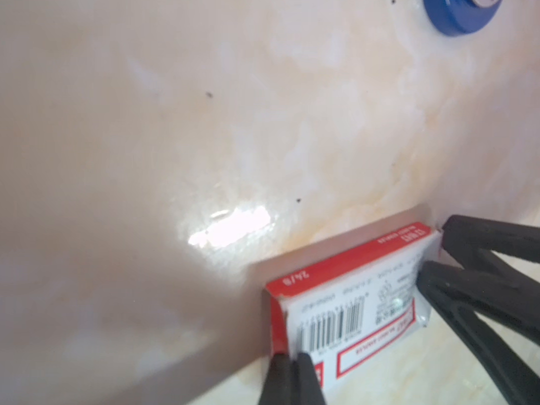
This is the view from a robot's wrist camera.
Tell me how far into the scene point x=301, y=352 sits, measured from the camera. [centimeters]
I'd say 9.3 cm.
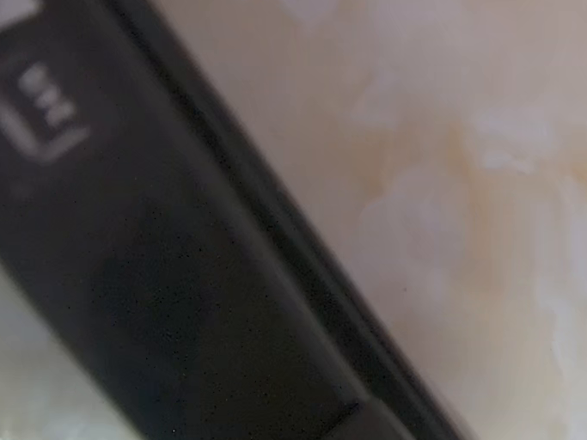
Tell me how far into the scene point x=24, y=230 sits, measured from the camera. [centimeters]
I'd say 7.3 cm.
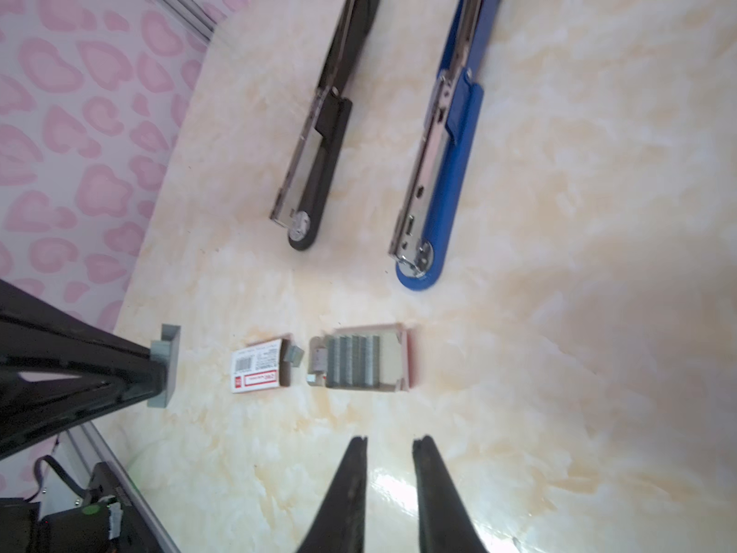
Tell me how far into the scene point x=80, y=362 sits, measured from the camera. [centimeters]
I'd say 12.5 cm.
